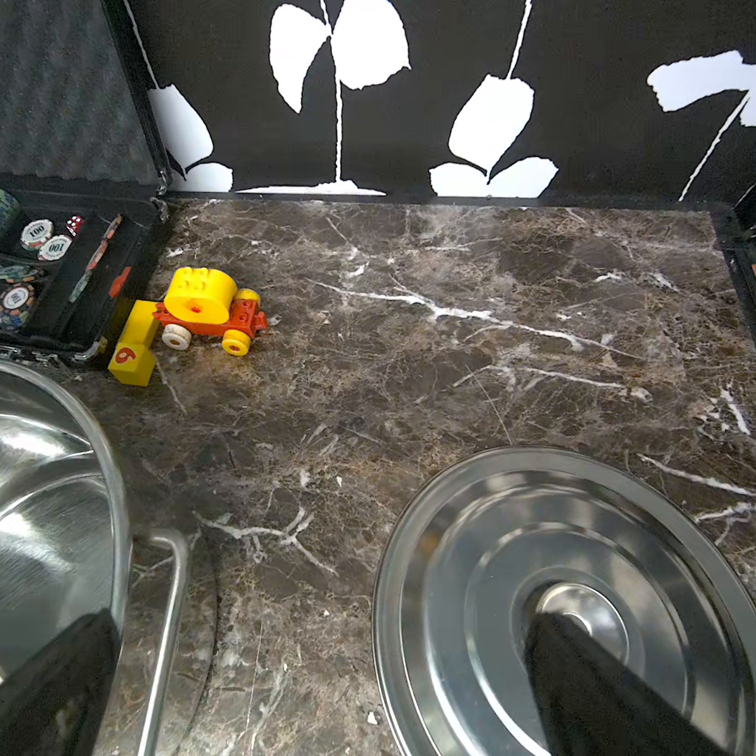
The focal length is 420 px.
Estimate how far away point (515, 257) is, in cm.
45.4
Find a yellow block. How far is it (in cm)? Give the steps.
Position in the image: (202, 290)
Edge pixels: (170, 286), (231, 304)
Size in the image = √((231 − 170)² + (304 − 286)²) = 64 px
Actual size ≈ 6.0 cm
Distance = focal length × actual size / size in the image = 420 × 6.0 / 64 = 39.4 cm
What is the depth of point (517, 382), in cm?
39.1
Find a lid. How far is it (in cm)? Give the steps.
Position in the image: (530, 531)
Edge pixels: (374, 602), (750, 600)
Size in the image = √((750 − 374)² + (602 − 600)²) = 376 px
Actual size ≈ 26.4 cm
Distance = focal length × actual size / size in the image = 420 × 26.4 / 376 = 29.5 cm
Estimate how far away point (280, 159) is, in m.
0.526
